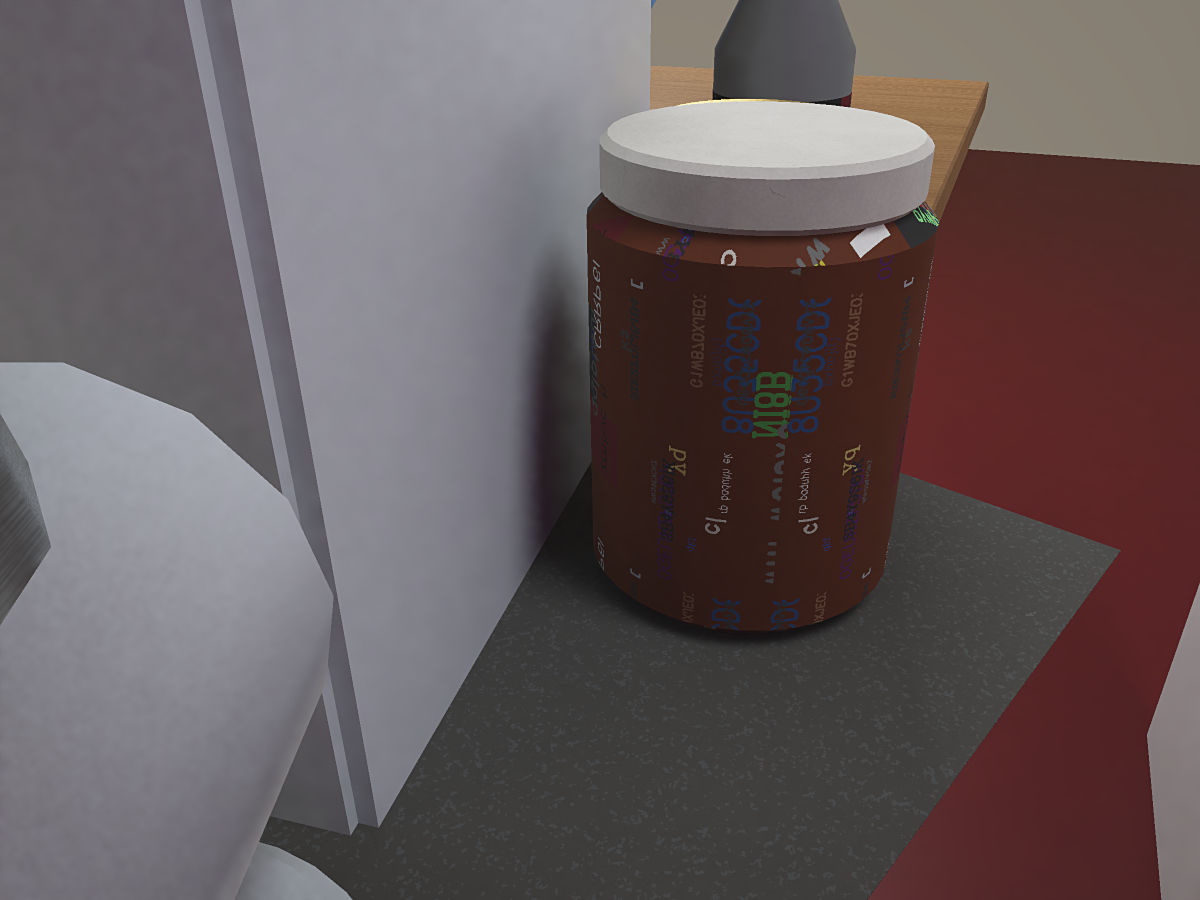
- I'd like the distance from the camera to the jar @ 754,354. Tell me briefly.
- The jar @ 754,354 appears at a camera distance of 22.5 cm.
- what's the gap in depth from the spot at 32,397 to the spot at 450,567
Use a full sentence.
- The distance from the camera to the spot at 450,567 exceeds that to the spot at 32,397 by 12.2 cm.
- For this image, is the spot at 865,267 less than 50 cm away from the camera? Yes or no?
- Yes
- Seen from the camera, which is farther off, the spot at 444,541 or the spot at 504,558? Use a full sentence.
- Between the spot at 444,541 and the spot at 504,558, the one lying at greater depth is the spot at 504,558.
